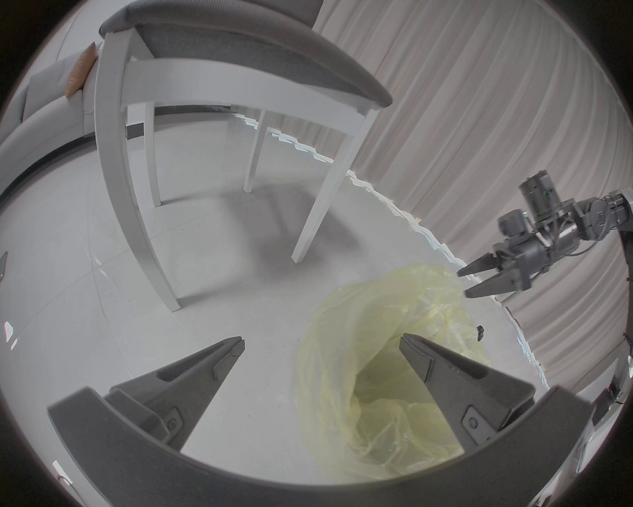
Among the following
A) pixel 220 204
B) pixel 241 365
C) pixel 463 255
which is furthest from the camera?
pixel 463 255

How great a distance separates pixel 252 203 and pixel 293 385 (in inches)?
22.88

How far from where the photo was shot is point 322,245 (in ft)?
1.94

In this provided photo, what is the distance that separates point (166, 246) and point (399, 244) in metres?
0.96

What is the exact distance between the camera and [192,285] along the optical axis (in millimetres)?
331

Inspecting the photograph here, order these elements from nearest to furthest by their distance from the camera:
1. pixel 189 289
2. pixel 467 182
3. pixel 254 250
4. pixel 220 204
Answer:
1. pixel 189 289
2. pixel 254 250
3. pixel 220 204
4. pixel 467 182

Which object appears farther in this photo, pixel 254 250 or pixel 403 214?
pixel 403 214

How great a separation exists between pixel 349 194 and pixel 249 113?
5.180 ft

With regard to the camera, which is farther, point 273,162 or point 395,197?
point 395,197

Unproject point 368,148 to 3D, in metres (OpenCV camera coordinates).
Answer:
(0.382, -0.791, 1.112)

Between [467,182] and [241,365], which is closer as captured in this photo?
[241,365]

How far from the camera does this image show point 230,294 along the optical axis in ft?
1.18

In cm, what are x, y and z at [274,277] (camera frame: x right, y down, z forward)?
(-11.2, 5.7, 43.6)

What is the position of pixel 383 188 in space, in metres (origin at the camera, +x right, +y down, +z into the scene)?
(0.502, -0.497, 1.189)

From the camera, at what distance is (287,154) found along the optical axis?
1.12 metres

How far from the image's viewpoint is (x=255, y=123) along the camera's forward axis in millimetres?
1505

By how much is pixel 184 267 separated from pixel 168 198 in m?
0.31

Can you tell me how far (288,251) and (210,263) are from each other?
0.22m

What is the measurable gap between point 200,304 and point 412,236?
3.709 ft

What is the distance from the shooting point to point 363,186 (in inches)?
49.06

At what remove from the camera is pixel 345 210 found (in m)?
0.85

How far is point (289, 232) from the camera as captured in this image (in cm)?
57.2

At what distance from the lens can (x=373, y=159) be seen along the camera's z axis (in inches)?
44.15
